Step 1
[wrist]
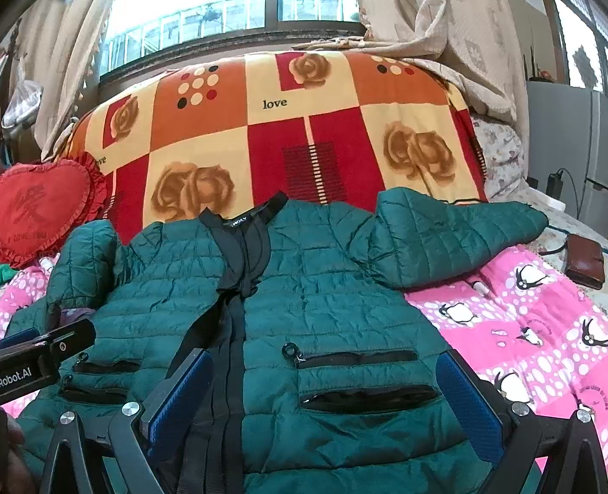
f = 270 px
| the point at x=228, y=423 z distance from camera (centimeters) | 16 |
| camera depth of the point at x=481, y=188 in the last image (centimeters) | 52 |
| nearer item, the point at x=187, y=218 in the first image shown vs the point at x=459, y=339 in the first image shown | point at x=459, y=339 in the first image shown |
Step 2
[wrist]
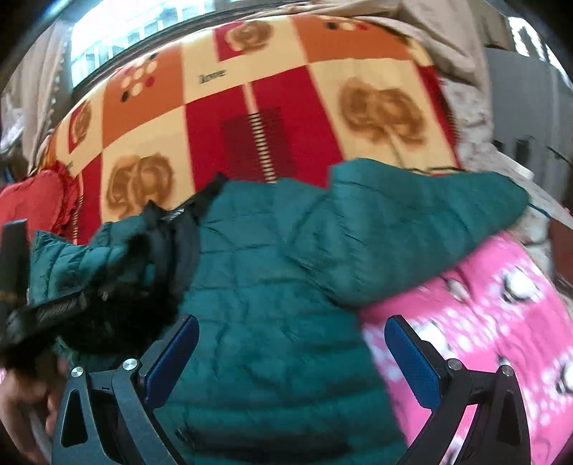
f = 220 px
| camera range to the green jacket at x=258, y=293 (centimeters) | 24 |
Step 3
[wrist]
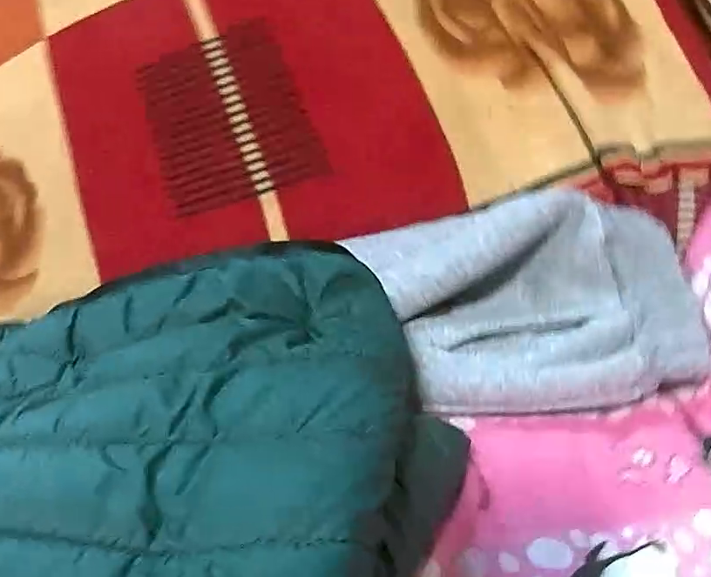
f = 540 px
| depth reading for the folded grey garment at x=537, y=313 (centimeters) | 31 |
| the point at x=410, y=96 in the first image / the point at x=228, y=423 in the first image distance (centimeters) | 73 |
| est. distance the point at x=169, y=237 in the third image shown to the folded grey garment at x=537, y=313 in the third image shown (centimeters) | 26 |
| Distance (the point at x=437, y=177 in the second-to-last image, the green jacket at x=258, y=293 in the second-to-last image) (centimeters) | 34 |
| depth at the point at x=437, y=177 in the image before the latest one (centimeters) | 30 |
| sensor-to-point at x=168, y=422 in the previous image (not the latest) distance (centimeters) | 12 |
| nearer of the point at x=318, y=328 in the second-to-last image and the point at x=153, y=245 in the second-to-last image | point at x=318, y=328 in the second-to-last image |
